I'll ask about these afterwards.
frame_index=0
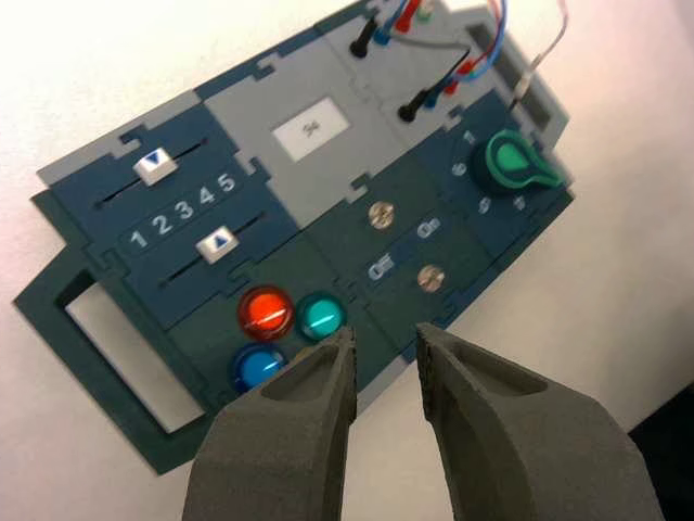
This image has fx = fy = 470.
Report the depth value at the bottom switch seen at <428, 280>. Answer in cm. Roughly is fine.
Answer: About 32 centimetres
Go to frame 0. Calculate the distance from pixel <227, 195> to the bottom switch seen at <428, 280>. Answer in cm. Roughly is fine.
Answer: About 14 centimetres
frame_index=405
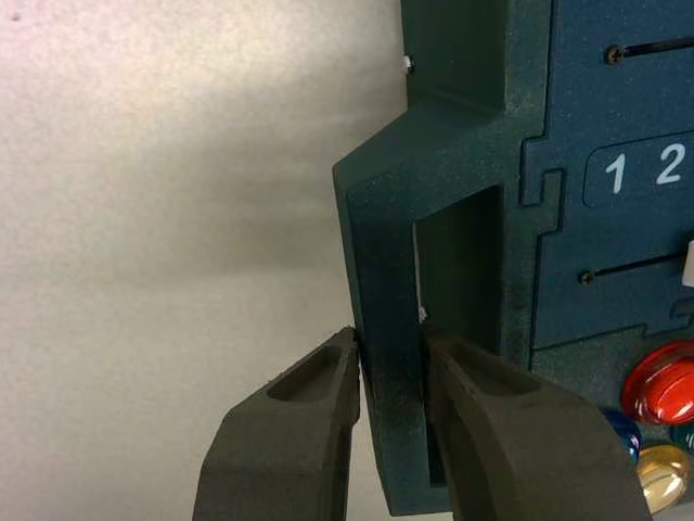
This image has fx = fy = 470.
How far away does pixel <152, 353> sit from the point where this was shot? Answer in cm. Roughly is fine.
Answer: About 22 centimetres
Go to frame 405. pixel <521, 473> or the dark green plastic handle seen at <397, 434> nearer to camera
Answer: Pixel <521, 473>
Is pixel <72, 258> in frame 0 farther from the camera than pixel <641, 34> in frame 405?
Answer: Yes
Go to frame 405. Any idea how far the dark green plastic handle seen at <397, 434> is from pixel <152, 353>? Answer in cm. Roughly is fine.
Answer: About 14 centimetres
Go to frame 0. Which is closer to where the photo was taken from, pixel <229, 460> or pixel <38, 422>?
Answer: Pixel <229, 460>
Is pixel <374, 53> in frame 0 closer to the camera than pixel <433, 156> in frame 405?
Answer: No
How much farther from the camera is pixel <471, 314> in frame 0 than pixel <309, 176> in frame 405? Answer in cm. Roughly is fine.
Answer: 23 centimetres
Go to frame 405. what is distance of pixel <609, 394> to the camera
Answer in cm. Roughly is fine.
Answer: About 14 centimetres
